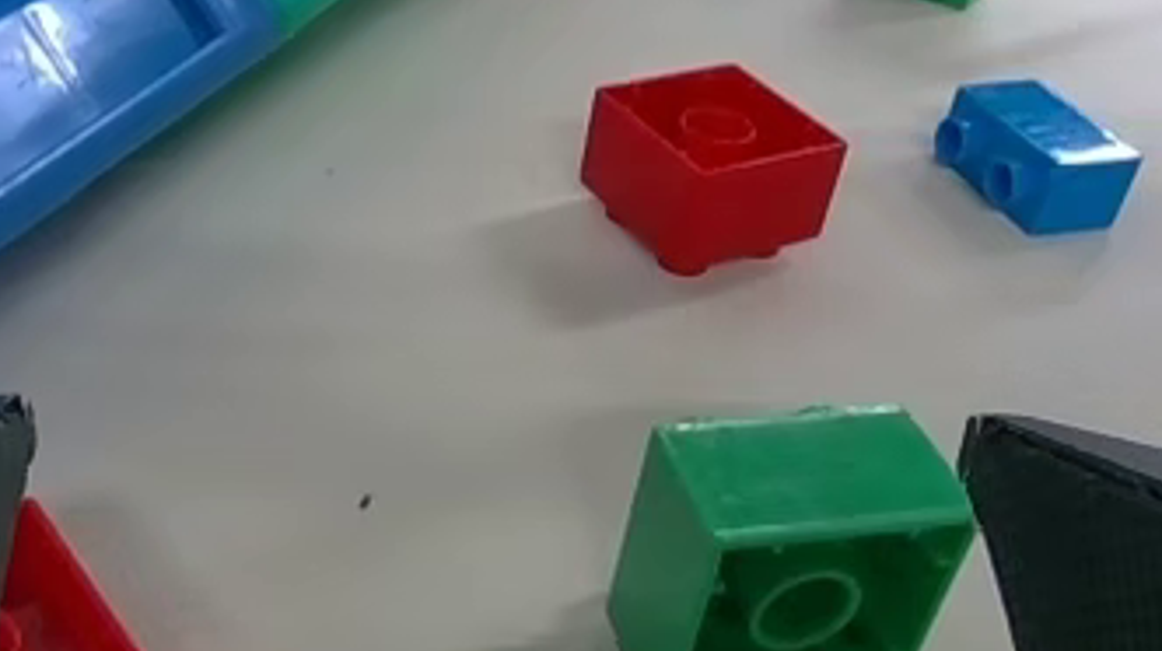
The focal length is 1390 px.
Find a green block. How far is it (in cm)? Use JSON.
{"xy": [799, 544], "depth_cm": 14.5}
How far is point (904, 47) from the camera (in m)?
0.318
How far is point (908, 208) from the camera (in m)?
0.261
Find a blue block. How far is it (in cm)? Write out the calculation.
Position in the image: (1016, 141)
Edge pixels: (955, 101), (1114, 215)
Size in pixels = √((1114 − 955)² + (215 − 101)²) = 196 px
Physical size ≈ 3.7 cm
Distance = focal length × physical size / size in pixels = 1390 × 3.7 / 196 = 26.2 cm
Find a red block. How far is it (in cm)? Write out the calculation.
Position in the image: (705, 166)
Edge pixels: (592, 190), (843, 146)
Size in pixels = √((843 − 592)² + (190 − 146)²) = 255 px
Physical size ≈ 4.4 cm
Distance = focal length × physical size / size in pixels = 1390 × 4.4 / 255 = 24.0 cm
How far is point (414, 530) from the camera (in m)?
0.185
